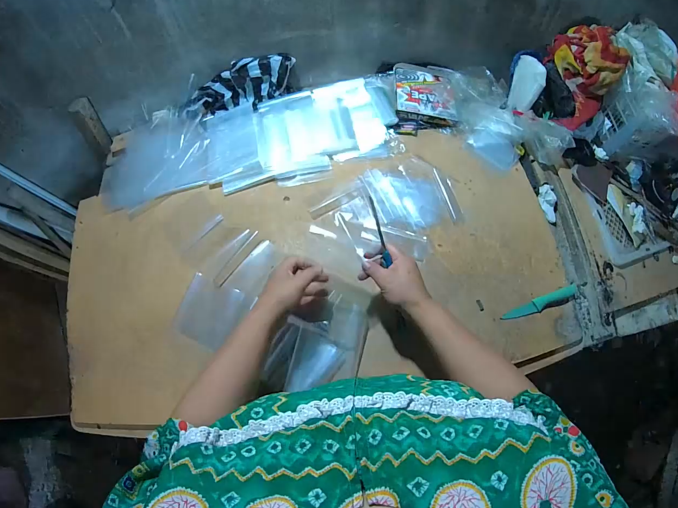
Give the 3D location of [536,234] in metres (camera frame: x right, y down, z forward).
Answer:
(0.401, -0.044, 0.595)

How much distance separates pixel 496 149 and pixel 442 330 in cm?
46.9

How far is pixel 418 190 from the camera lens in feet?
2.015

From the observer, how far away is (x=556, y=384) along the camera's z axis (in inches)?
46.82

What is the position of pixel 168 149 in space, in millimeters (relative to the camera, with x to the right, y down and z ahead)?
(-376, -239, 654)

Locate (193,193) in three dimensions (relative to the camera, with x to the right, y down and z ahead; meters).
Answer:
(-0.293, -0.124, 0.624)

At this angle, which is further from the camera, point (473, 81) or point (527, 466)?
point (473, 81)

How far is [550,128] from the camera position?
2.013 ft

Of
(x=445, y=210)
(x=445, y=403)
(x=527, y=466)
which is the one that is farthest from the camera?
(x=445, y=210)

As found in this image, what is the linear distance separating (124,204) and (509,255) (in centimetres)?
78.7

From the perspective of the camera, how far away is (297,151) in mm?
626

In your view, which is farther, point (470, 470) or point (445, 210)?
point (445, 210)

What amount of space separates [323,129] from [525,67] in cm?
49.7

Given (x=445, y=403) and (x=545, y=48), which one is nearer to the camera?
(x=445, y=403)

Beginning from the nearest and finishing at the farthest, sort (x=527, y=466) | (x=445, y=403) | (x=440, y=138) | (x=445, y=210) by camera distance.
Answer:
(x=527, y=466) < (x=445, y=403) < (x=445, y=210) < (x=440, y=138)

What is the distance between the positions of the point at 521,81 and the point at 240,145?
644 mm

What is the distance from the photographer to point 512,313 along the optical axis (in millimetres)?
527

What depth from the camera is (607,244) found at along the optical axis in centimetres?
55.5

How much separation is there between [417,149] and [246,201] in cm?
36.0

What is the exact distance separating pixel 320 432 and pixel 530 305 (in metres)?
0.470

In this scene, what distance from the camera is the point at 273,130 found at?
648 mm

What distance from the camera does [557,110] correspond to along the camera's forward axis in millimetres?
639

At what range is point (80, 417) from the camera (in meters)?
0.435
